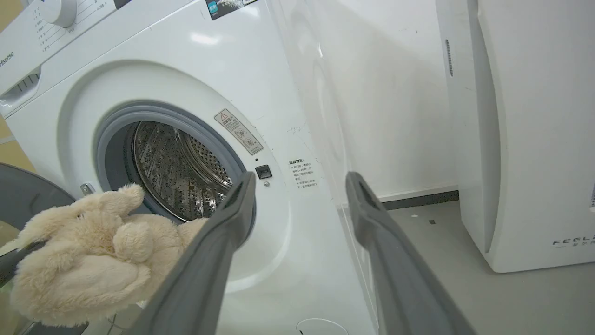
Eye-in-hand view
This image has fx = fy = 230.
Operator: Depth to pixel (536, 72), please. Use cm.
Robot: The camera is 34.7 cm from pixel (536, 72).
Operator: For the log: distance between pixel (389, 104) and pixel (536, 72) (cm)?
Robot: 41.2 cm or so.
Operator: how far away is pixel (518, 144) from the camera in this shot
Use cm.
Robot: It's about 39.9 cm away.
